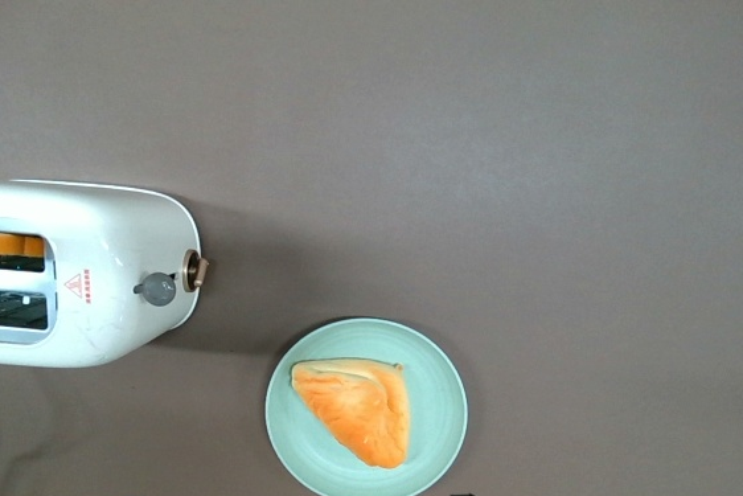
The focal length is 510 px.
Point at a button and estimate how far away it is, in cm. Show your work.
Location: (157, 287)
Endpoints: (145, 278), (172, 299)
Size in the image = √((172 - 145)² + (299 - 278)²) = 34 px
True size ≈ 2.4 cm
Depth = focal length × true size / size in the image = 510 × 2.4 / 34 = 36.0 cm
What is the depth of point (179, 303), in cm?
45.5
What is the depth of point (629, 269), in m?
0.48
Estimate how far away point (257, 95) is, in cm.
46.8
